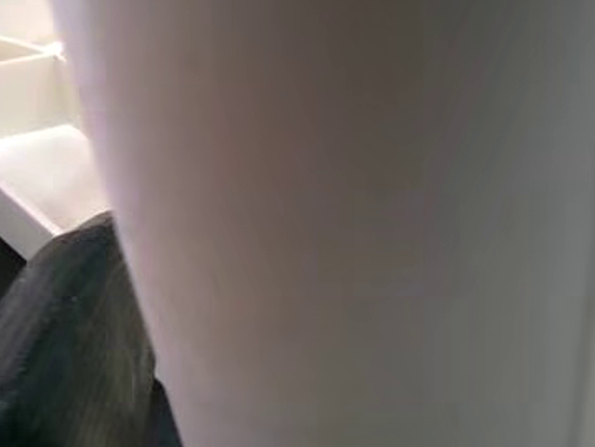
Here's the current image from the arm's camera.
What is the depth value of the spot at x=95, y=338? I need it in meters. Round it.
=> about 0.07 meters
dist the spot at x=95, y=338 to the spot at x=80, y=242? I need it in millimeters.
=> about 13 millimeters
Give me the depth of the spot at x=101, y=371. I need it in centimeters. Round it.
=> about 7 centimeters
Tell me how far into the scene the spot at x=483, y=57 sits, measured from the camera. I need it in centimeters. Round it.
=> about 4 centimeters
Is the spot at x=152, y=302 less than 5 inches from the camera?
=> yes
